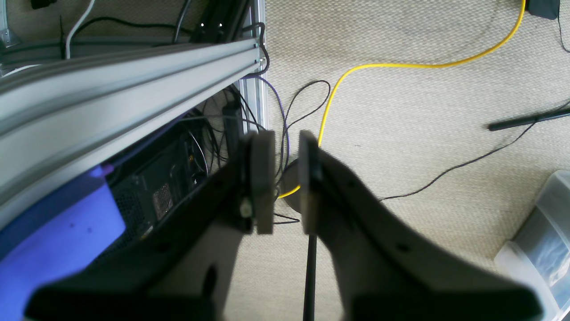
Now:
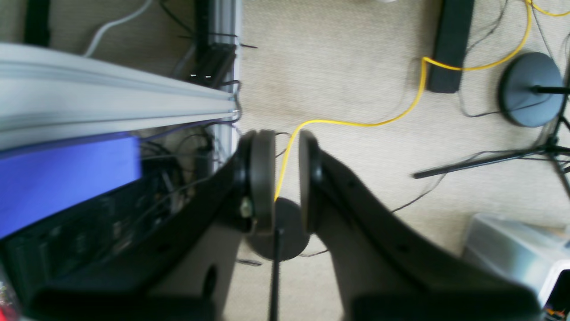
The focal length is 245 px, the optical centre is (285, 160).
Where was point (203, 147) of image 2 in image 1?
[231, 104]
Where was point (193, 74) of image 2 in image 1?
[202, 22]
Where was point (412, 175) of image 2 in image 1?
[486, 126]
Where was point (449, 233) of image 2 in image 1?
[520, 192]
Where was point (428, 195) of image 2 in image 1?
[504, 149]
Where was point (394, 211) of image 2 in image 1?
[453, 169]
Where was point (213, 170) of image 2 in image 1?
[244, 130]
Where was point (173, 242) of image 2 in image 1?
on the gripper
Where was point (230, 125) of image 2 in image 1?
[258, 78]
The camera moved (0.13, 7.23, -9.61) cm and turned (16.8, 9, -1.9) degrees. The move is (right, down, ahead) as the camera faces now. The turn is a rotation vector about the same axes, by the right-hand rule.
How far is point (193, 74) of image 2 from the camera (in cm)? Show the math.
Same point in image 1: (202, 22)
Lens distortion: small
Corrected for the turn = (202, 22) rotated by (-16.8, -9, 1.9) degrees = (172, 97)
Disparity in y = 97 - 74 = 23 px
Pixels from centre = 97 - 160 = -63 px
Depth = (focal length · move down - pixels from centre · move ahead) / disparity = (245 · 7.23 - (-63) · (-9.61)) / 23 = (1771.35 - 605.43) / 23 = 1165.92 / 23 = 50.7 cm
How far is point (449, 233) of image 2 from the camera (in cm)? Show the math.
Same point in image 1: (520, 192)
Lens distortion: small
Corrected for the turn = (520, 192) rotated by (-16.8, -9, 1.9) degrees = (468, 268)
Disparity in y = 268 - 233 = 35 px
Pixels from centre = 268 - 160 = 108 px
Depth = (focal length · move down - pixels from centre · move ahead) / disparity = (245 · 7.23 - 108 · (-9.61)) / 35 = (1771.35 - (-1037.88)) / 35 = 2809.23 / 35 = 80.3 cm
